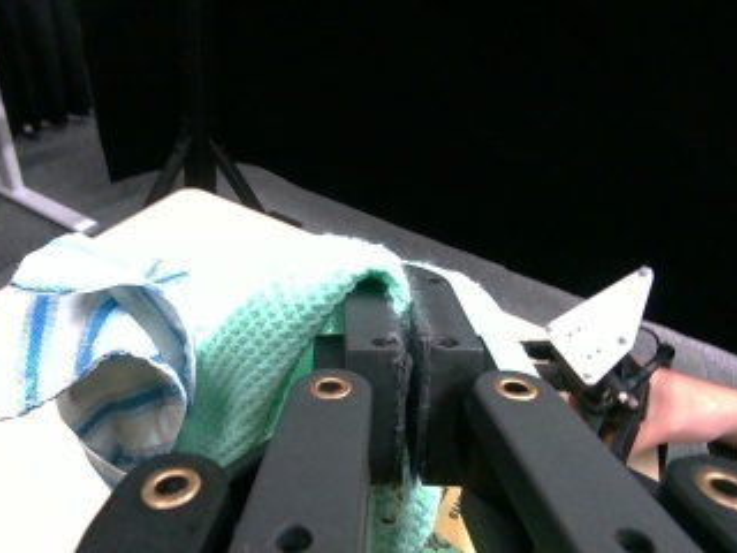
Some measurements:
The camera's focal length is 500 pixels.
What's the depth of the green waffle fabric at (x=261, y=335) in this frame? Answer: around 9.6cm
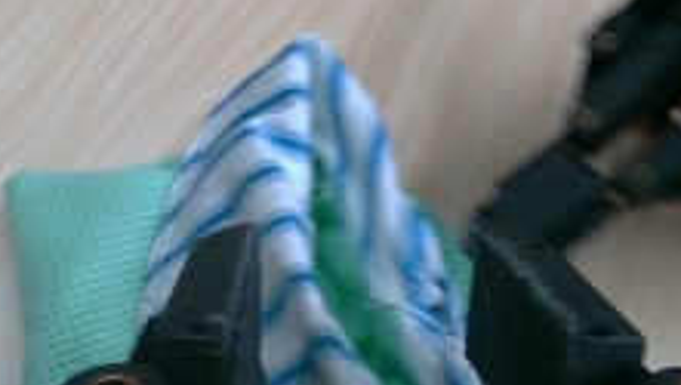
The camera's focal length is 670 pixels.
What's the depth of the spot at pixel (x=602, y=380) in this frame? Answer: around 7.3cm
